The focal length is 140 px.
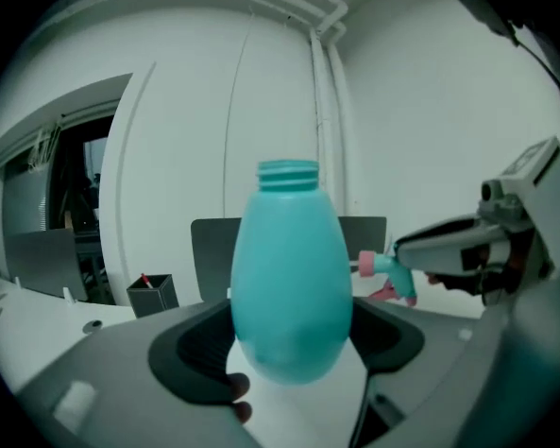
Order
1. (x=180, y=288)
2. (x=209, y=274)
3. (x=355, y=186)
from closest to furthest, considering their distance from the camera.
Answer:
(x=209, y=274), (x=180, y=288), (x=355, y=186)

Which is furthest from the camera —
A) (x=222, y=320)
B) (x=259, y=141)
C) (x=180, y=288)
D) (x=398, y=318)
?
(x=259, y=141)

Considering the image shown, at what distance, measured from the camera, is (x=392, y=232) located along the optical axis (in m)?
0.683

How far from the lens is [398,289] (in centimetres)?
12.6

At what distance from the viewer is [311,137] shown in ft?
2.442

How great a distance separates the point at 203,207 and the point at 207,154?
0.228m

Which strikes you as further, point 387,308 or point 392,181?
point 392,181

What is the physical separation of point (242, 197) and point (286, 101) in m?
0.614

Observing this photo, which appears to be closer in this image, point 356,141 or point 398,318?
point 398,318

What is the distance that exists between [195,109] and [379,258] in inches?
32.67

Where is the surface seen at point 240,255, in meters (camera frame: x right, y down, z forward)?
(-0.018, 0.014, 0.062)

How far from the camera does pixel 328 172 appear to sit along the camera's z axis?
687 millimetres

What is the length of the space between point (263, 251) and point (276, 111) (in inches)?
33.79

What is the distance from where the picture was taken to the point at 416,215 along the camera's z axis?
1.839ft

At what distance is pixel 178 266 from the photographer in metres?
0.516

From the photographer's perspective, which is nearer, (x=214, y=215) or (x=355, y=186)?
(x=214, y=215)

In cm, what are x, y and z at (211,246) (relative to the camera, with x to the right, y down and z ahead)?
(-17.6, 5.6, 34.3)

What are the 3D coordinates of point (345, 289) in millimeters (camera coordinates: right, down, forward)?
(30, 31, 59)

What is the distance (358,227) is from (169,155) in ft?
2.702

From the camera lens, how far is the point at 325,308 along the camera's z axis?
53 mm

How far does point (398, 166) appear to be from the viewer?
0.622m

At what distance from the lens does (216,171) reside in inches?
22.31

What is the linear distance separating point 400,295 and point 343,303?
0.136 metres
